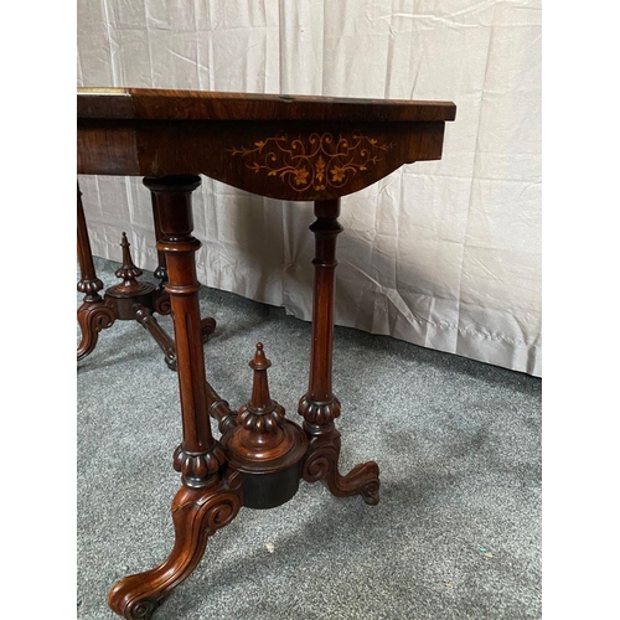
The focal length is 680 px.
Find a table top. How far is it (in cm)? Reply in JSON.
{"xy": [244, 107], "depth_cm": 78.9}
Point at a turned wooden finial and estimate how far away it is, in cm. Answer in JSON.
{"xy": [261, 407], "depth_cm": 107.7}
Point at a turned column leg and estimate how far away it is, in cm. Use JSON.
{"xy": [323, 372], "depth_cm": 116.1}
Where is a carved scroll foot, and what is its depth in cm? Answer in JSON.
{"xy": [330, 468], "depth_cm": 118.9}
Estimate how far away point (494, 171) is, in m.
1.543
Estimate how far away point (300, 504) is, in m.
1.251
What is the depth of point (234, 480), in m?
1.054
